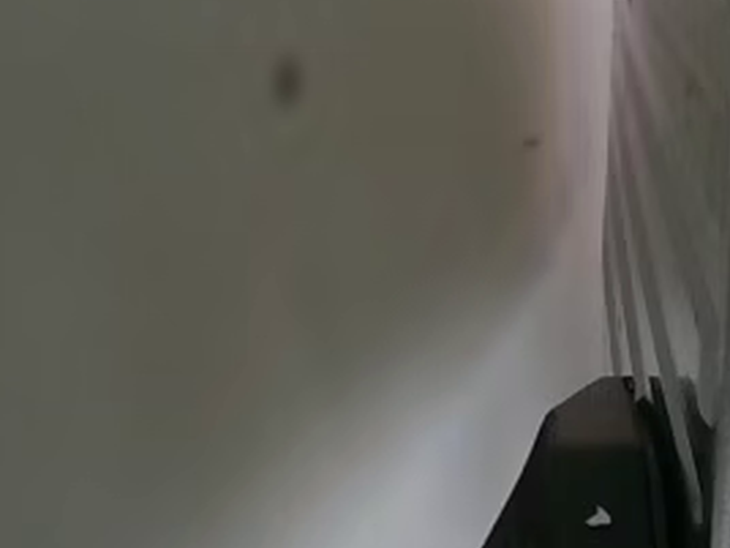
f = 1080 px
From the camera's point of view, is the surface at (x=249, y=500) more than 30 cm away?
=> No
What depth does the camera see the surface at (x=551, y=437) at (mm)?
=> 84 mm
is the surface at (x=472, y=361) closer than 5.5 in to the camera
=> No
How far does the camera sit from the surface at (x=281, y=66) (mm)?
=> 143 mm
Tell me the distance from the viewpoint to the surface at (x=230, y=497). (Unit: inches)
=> 5.4 in
